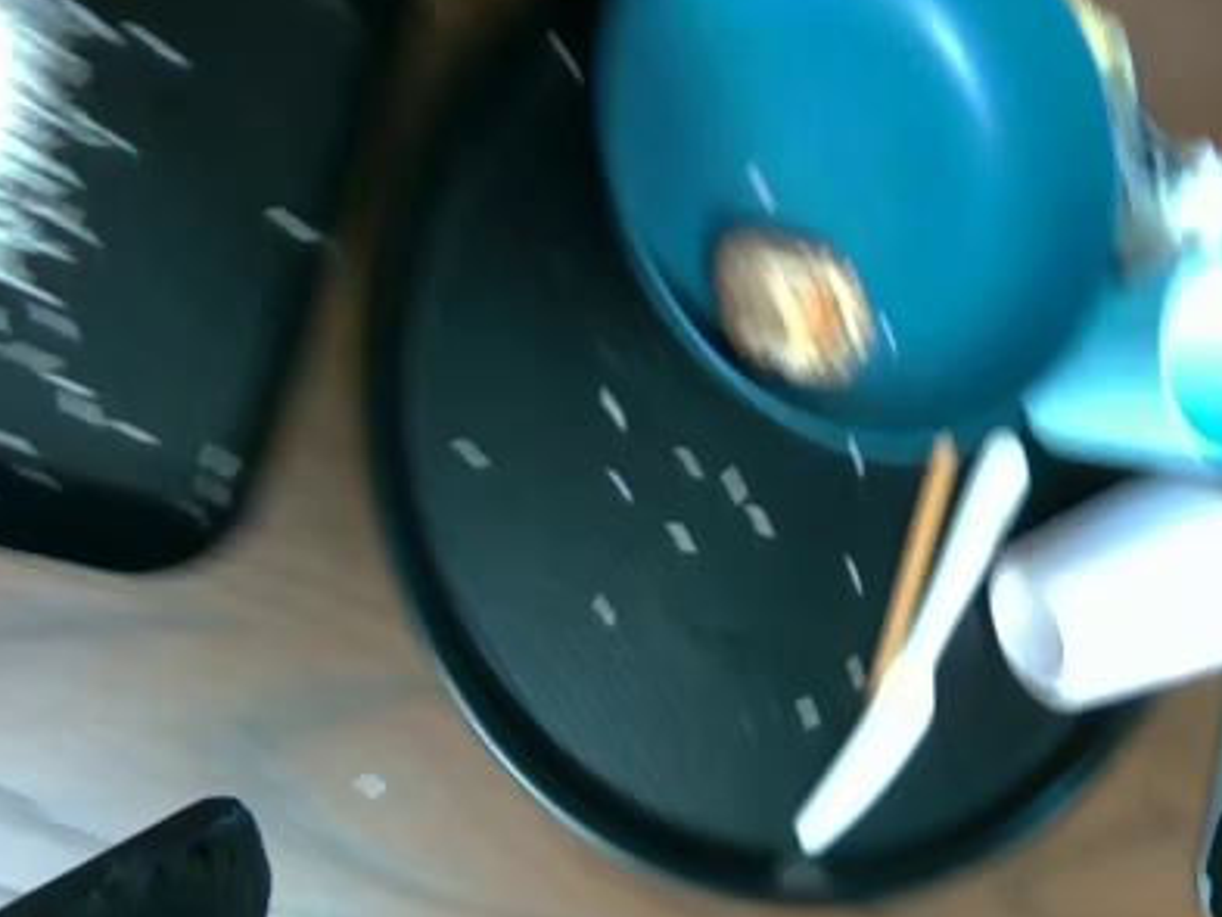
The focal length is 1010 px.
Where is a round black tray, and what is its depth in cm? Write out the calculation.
Position in the image: (642, 716)
Endpoints: (419, 187), (926, 879)
Span in pixels = √((926 − 419)² + (879 − 187)²) = 858 px
Real span ≈ 30.1 cm
Distance from the camera = focal length × real span ÷ span in pixels = 1010 × 30.1 ÷ 858 = 35.4 cm
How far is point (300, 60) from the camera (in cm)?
29.2
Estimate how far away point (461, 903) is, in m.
0.315
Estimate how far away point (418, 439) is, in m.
0.304
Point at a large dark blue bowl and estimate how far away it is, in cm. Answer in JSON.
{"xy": [847, 79], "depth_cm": 37.1}
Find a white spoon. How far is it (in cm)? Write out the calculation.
Position in the image: (897, 719)
Endpoints: (822, 853), (1022, 453)
Span in pixels = √((1022 − 822)² + (853 − 453)²) = 447 px
Real span ≈ 17.4 cm
Distance from the camera = focal length × real span ÷ span in pixels = 1010 × 17.4 ÷ 447 = 39.3 cm
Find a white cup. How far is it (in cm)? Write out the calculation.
Position in the image: (1139, 582)
Endpoints: (1104, 494), (1163, 684)
Span in pixels = √((1163 − 1104)² + (684 − 494)²) = 199 px
Real span ≈ 7.5 cm
Distance from the camera = focal length × real span ÷ span in pixels = 1010 × 7.5 ÷ 199 = 38.1 cm
